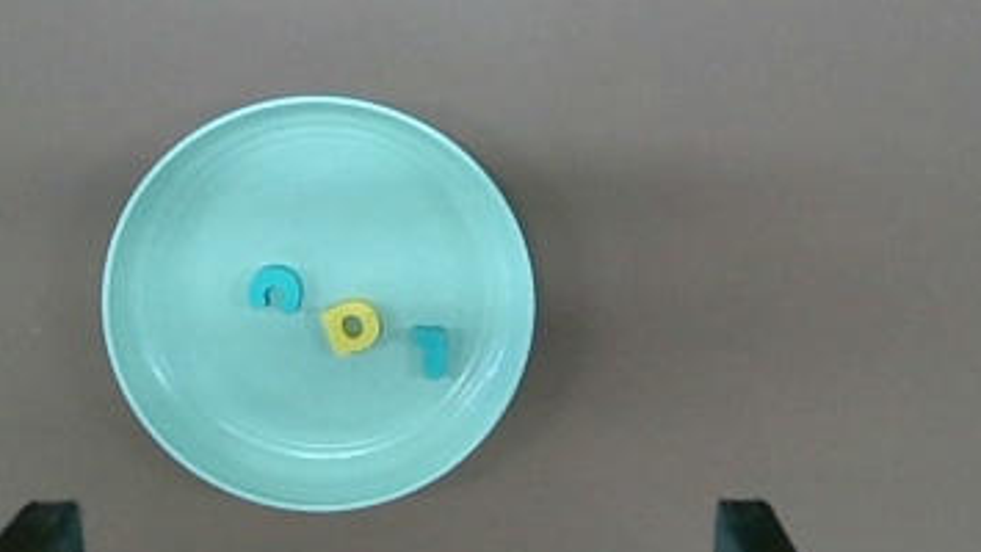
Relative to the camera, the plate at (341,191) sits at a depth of 506 millimeters.
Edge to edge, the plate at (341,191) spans 198 millimeters.
